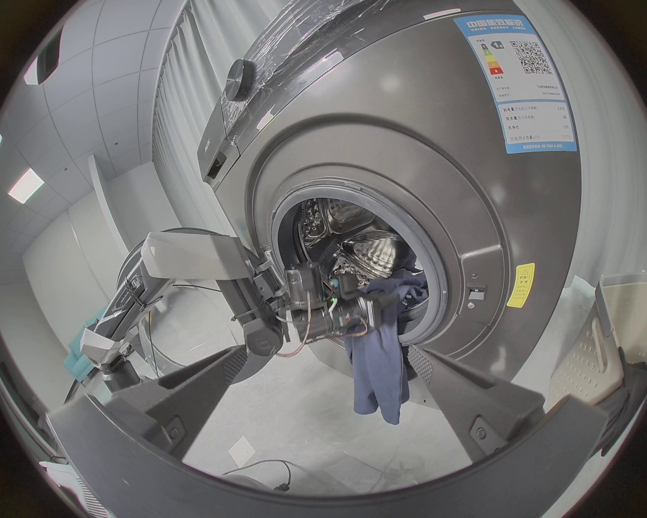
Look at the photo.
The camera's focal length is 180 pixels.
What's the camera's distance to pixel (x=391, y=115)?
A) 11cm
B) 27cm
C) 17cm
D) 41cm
A) 11cm
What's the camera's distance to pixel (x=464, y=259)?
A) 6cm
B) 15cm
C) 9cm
B) 15cm
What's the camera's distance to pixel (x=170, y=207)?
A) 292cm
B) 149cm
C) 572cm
A) 292cm
